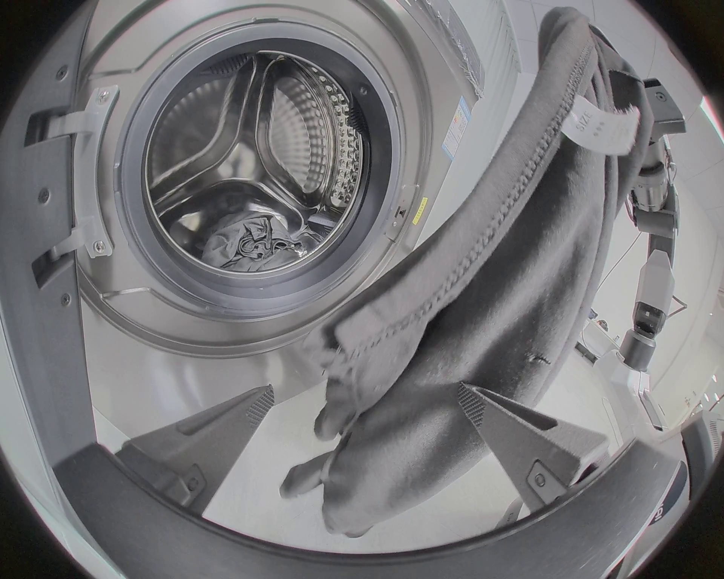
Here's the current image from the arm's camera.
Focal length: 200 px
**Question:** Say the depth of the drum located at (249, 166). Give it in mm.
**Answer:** About 354 mm.

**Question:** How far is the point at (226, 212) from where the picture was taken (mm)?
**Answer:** About 387 mm.

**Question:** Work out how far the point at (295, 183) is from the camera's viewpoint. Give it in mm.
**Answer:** About 465 mm.

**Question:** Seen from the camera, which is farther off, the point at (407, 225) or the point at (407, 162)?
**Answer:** The point at (407, 225).

